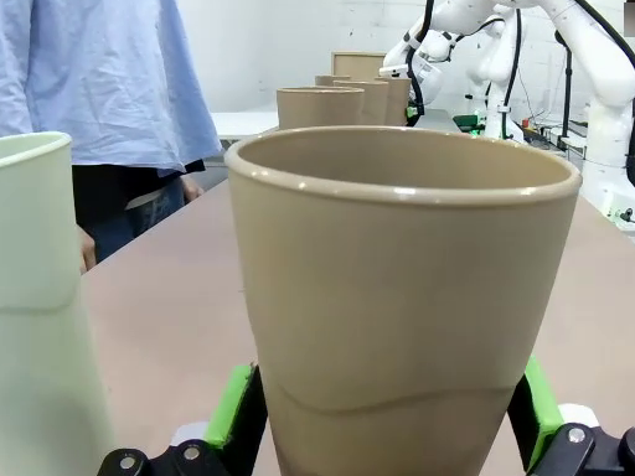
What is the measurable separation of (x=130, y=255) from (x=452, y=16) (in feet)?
3.204

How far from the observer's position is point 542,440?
92 mm

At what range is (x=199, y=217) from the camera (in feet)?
1.819

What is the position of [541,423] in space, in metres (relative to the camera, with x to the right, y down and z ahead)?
(0.054, 0.045, 0.094)

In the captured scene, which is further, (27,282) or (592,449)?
(27,282)

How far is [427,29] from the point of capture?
1.114 meters

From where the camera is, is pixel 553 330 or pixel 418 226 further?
pixel 553 330

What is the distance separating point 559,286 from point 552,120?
2845mm

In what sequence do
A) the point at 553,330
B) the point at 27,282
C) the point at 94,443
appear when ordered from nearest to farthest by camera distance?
the point at 27,282, the point at 94,443, the point at 553,330

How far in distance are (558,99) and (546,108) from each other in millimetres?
180

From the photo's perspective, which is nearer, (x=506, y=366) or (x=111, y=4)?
(x=506, y=366)

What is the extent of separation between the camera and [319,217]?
0.231 feet

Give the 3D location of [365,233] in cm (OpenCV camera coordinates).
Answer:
(0.7, -0.1, 6.9)

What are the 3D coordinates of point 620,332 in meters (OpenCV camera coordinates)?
(0.237, 0.074, 0.290)

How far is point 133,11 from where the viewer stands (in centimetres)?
59.7

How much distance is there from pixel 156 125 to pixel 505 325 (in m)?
0.645

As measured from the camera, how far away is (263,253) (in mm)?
82

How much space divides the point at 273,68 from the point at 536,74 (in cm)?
207.5

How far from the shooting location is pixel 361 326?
0.250 feet

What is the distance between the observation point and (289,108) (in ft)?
1.346

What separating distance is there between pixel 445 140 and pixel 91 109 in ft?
1.931

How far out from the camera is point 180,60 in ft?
2.365

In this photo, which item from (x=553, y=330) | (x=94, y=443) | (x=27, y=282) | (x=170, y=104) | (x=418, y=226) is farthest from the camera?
(x=170, y=104)
